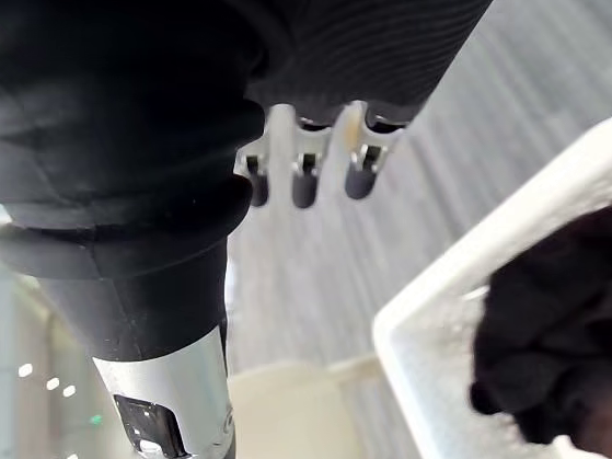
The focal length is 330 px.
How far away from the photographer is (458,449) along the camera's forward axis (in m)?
0.280

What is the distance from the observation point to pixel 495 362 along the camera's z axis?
27.7 centimetres

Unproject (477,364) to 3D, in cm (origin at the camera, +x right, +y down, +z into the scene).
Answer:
(15.4, 12.1, 29.8)

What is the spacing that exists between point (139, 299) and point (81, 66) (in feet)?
0.133

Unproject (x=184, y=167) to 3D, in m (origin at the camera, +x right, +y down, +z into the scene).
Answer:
(-0.019, -0.009, 0.051)

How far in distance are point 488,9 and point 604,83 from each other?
1.083 ft

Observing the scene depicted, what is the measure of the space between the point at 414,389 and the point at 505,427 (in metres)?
0.085

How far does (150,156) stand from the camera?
4.6cm

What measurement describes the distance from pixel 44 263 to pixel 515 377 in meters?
0.314

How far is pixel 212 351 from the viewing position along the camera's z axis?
0.077 metres

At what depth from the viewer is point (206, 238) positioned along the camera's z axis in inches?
2.40

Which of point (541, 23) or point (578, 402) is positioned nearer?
point (578, 402)

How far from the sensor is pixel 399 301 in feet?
0.985

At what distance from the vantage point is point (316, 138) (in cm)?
12.3

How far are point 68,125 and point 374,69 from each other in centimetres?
5.5

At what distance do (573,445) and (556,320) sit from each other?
3.91 inches

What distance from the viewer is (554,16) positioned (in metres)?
0.689

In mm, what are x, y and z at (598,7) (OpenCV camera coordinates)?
(515, -391, 621)

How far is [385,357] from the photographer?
0.317 m

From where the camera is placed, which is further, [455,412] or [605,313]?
[455,412]

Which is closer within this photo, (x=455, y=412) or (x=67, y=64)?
(x=67, y=64)

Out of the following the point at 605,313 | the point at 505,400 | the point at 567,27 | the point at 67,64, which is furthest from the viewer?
the point at 567,27

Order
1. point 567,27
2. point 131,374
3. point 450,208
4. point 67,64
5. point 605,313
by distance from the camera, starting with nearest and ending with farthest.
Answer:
point 67,64, point 131,374, point 605,313, point 567,27, point 450,208
